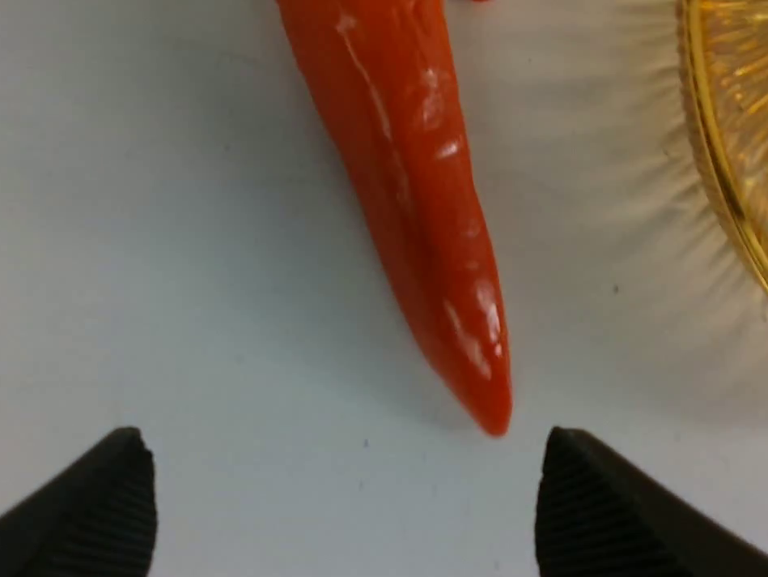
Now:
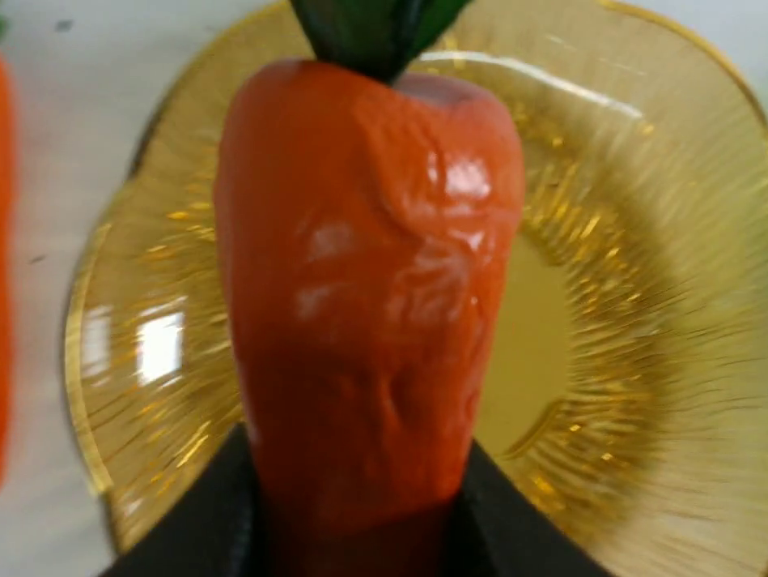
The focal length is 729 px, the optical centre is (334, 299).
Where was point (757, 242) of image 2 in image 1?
out of view
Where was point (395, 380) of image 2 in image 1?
moved
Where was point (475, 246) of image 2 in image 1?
moved
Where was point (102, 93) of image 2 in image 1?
out of view
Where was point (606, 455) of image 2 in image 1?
out of view
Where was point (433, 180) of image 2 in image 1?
moved
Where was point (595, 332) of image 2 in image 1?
out of view
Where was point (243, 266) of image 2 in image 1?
moved
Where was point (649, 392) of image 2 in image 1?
out of view
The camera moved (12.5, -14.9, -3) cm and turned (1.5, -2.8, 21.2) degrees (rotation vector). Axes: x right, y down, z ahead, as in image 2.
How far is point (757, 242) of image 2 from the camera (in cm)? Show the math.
Match in image 1: out of view, so can't triangulate
Depth ~ 27.5 cm
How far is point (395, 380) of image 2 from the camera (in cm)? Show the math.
Match in image 1: it moved, so can't triangulate
Depth ~ 7.7 cm
